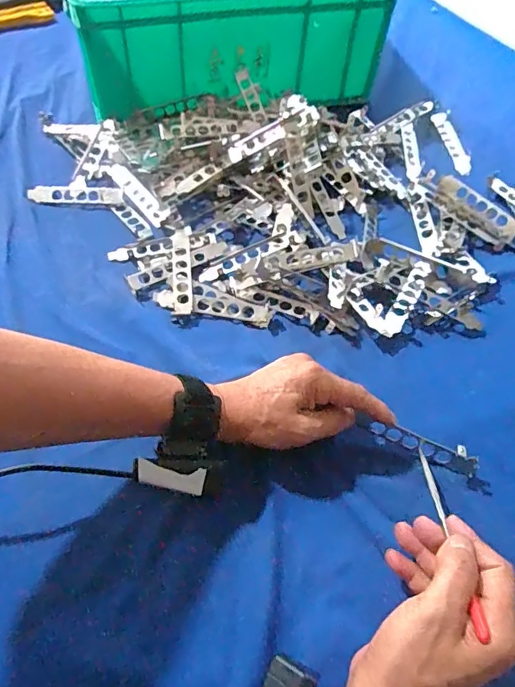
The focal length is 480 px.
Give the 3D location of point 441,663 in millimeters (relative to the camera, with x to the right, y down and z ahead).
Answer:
(102, 176, 248)

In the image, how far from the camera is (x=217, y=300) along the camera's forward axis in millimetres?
515

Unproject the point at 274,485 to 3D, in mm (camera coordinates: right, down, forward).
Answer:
(13, 119, 389)

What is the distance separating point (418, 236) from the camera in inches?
24.18

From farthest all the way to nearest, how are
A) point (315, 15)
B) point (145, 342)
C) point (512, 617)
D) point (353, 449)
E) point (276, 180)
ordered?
point (315, 15) > point (276, 180) > point (145, 342) > point (353, 449) > point (512, 617)

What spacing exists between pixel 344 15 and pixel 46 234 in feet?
1.540

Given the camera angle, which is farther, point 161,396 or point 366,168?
point 366,168

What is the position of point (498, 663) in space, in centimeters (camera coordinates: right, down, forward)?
(13.3, 17.7, 25.0)

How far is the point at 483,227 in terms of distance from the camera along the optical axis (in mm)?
608

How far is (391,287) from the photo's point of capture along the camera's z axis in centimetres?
52.9

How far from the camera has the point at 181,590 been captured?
34.3 cm

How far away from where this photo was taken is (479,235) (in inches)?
23.66

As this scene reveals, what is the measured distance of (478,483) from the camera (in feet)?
1.342

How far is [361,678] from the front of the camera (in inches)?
10.39

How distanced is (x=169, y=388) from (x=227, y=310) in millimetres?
176

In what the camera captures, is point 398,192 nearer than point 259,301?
No

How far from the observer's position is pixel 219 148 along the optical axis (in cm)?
64.0

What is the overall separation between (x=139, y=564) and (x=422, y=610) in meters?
0.210

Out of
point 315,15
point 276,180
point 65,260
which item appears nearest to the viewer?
point 65,260

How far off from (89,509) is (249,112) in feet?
1.743

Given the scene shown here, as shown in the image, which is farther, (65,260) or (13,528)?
(65,260)

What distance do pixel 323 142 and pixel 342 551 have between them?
18.97 inches

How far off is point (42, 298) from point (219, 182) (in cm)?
25.6
